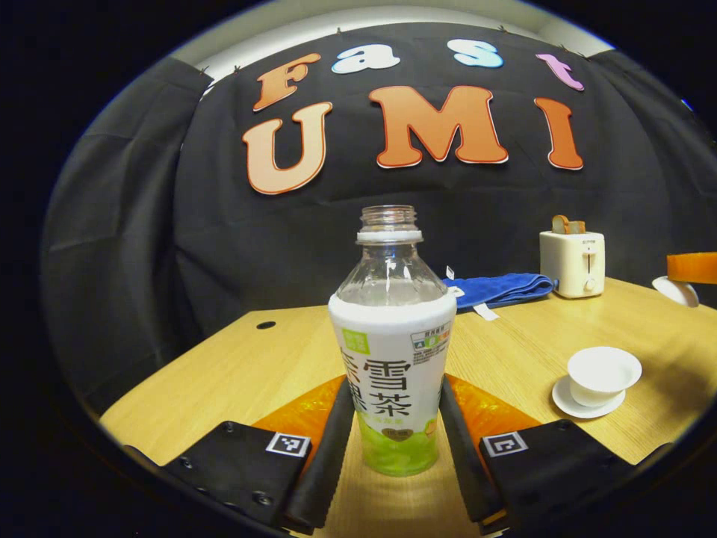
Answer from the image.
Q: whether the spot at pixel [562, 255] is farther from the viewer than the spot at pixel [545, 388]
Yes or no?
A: Yes
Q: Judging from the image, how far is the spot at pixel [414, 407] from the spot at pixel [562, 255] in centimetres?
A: Approx. 57 cm
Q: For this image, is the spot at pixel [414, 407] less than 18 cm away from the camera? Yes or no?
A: Yes
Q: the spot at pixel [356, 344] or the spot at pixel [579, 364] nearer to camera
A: The spot at pixel [356, 344]
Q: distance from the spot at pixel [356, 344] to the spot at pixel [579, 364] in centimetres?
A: Approx. 23 cm
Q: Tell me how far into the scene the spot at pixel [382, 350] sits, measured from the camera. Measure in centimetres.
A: Approx. 9 cm
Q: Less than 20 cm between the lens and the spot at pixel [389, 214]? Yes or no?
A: Yes
